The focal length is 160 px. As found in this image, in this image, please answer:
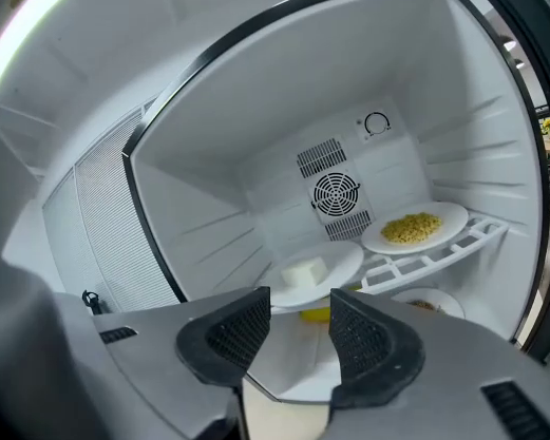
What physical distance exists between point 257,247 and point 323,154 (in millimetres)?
221

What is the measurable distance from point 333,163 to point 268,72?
0.635ft

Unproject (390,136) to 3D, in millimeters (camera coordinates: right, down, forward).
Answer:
(200, -149, 216)

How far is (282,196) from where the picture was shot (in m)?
0.318

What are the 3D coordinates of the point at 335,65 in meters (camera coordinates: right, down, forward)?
(0.059, -0.166, 0.120)

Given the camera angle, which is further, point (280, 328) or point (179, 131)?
point (280, 328)

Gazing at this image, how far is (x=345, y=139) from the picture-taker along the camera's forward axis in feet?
0.815

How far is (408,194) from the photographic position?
22.8 centimetres

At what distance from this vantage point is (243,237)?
294 mm

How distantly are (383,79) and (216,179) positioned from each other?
317 mm

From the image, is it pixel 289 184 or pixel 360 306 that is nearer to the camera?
pixel 360 306

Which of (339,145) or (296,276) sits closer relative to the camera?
(296,276)

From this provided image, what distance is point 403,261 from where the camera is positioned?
0.443 ft

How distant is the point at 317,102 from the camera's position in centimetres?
19.1

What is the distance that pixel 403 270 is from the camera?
13.6 centimetres

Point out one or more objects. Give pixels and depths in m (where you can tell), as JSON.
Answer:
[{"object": "white block", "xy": [303, 273], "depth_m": 0.185}, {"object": "white slatted shelf", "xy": [436, 251]}]

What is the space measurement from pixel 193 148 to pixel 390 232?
29.3 cm

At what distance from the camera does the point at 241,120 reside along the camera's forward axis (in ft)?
0.586
